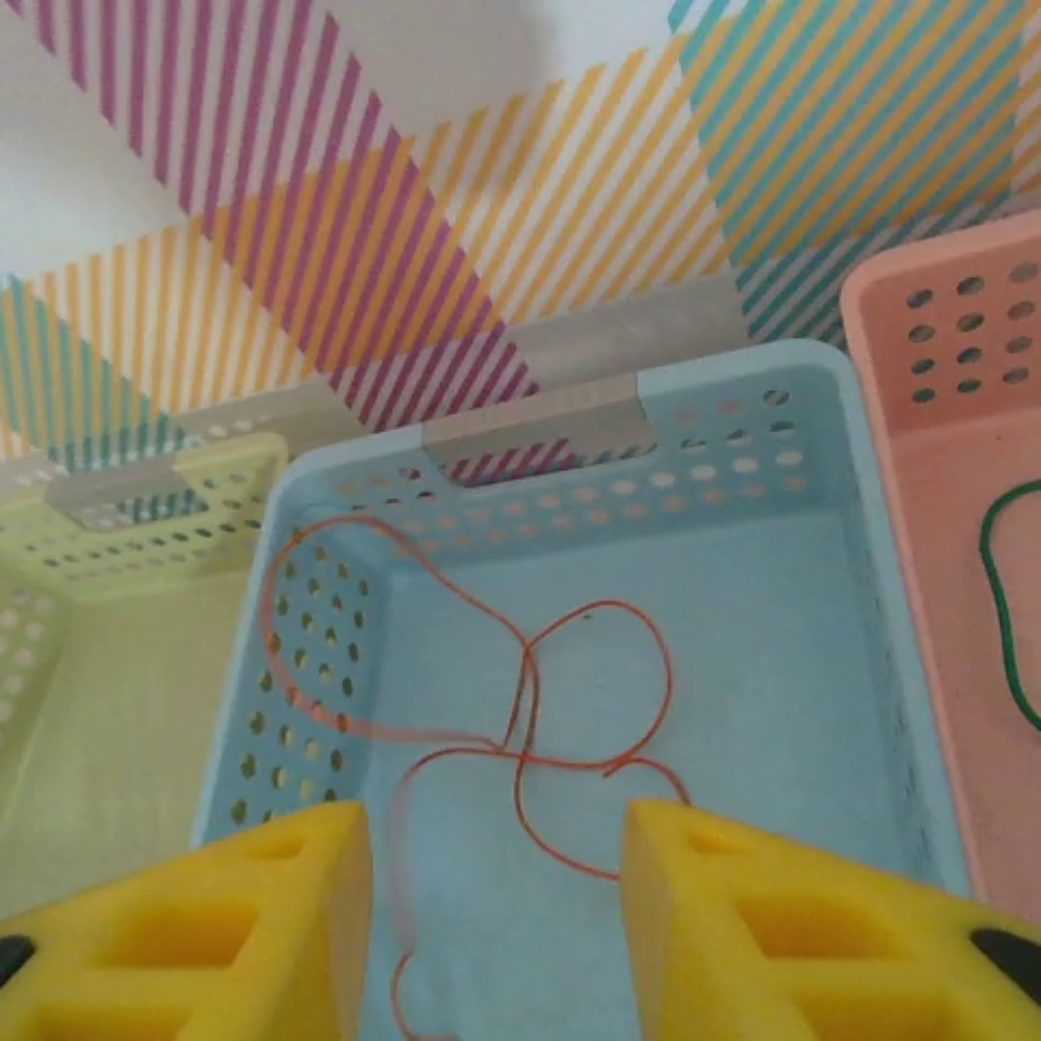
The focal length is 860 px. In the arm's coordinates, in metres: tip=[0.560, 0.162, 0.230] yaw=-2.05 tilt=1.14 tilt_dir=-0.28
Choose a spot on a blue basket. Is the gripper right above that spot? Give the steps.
Blue basket: at (742, 525)
Spot straight below the gripper: (766, 1032)
Error right in the image ≈ 0.025 m (as if seen from straight overhead; perspective puts the point's pixel left of the landing spot)
Error up in the image ≈ 0.164 m
Image right, in the arm's axes = (cos(yaw), sin(yaw)) = (cos(-2.05), sin(-2.05)) = (-0.461, -0.887)
Image up, in the arm's axes = (-sin(yaw), cos(yaw)) = (0.887, -0.461)
Move = error right × image right + error up × image up = 0.025 × (-0.461, -0.887) + 0.164 × (0.887, -0.461) = (0.134, -0.098) m
Target = tip + move = (0.560, 0.162) + (0.134, -0.098) = (0.694, 0.064) m
Distance to move = √(0.134² + (-0.098)²) = 0.166 m
Lined up (within 0.02 m)? 0.166 ≥ 0.02, so no
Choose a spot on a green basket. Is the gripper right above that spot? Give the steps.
Green basket: at (24, 764)
Spot straight below the gripper: (766, 1032)
Error right in the image ≈ -0.339 m
Error up in the image ≈ 0.129 m
Image right, in the arm's axes = (cos(yaw), sin(yaw)) = (cos(-2.05), sin(-2.05)) = (-0.461, -0.887)
Image up, in the arm's axes = (-sin(yaw), cos(yaw)) = (0.887, -0.461)
Move = error right × image right + error up × image up = -0.339 × (-0.461, -0.887) + 0.129 × (0.887, -0.461) = (0.271, 0.241) m
Target = tip + move = (0.560, 0.162) + (0.271, 0.241) = (0.831, 0.403) m
Distance to move = √(0.271² + 0.241²) = 0.363 m
Lined up (within 0.02 m)? 0.363 ≥ 0.02, so no
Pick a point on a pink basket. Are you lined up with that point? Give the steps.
Pink basket: at (1003, 380)
Spot straight below the gripper: (766, 1032)
Error right in the image ≈ 0.121 m
Error up in the image ≈ 0.186 m
Image right, in the arm's axes = (cos(yaw), sin(yaw)) = (cos(-2.05), sin(-2.05)) = (-0.461, -0.887)
Image up, in the arm's axes = (-sin(yaw), cos(yaw)) = (0.887, -0.461)
Move = error right × image right + error up × image up = 0.121 × (-0.461, -0.887) + 0.186 × (0.887, -0.461) = (0.109, -0.193) m
Target = tip + move = (0.560, 0.162) + (0.109, -0.193) = (0.669, -0.031) m
Distance to move = √(0.109² + (-0.193)²) = 0.222 m
Lined up (within 0.02 m)? 0.222 ≥ 0.02, so no
